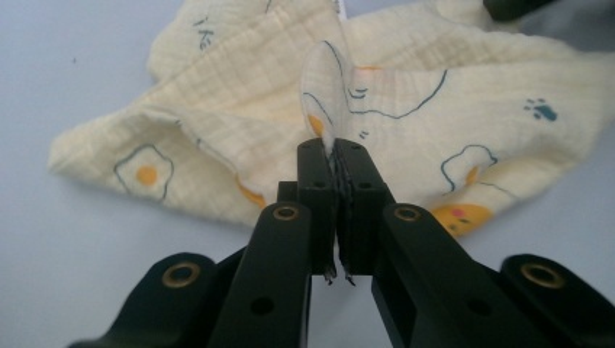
Can you tell how far point <483, 197> is from the camera (centimeters)?
16.8cm.
So how far is point <113, 144> from point <506, 329> (centimeters)?
17.3cm.
camera to point <582, 102> distance pls
Give it in centimeters.
17.7cm.
Measure point <182, 42> to point <295, 41>, straight line. Give it in centimeters.
6.7cm.
What is the direct line distance between point <582, 102> and point <483, 197> (centimeters)?
8.1cm.
